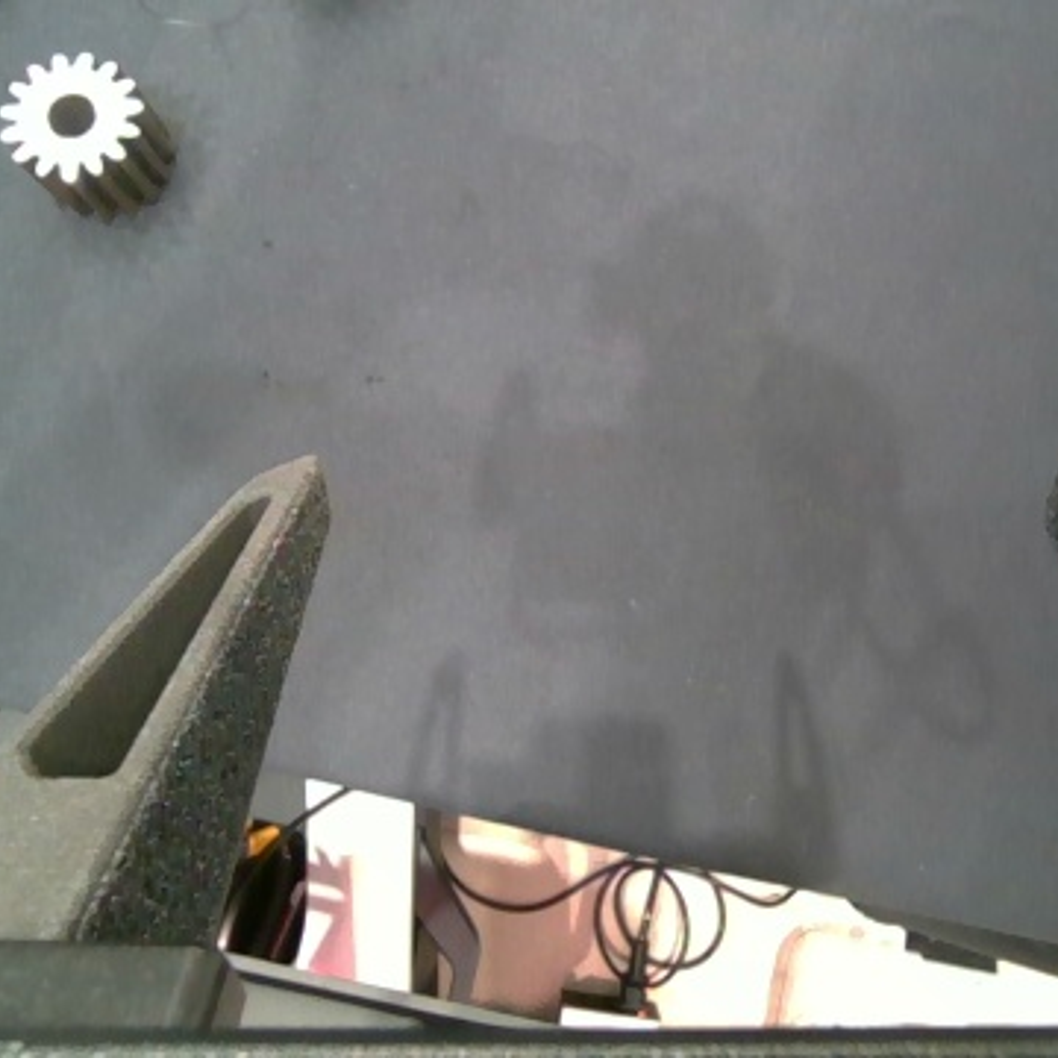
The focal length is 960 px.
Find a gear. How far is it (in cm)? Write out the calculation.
Location: (89, 133)
Opposite edges: (41, 184), (133, 93)
Apparent size = sqrt((133 - 41)^2 + (184 - 93)^2) = 129 px
Real size: about 3.9 cm
Depth = focal length * real size / apparent size = 960 * 3.9 / 129 = 29.0 cm
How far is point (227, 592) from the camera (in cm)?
9.8
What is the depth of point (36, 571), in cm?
28.8
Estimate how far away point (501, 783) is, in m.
0.284
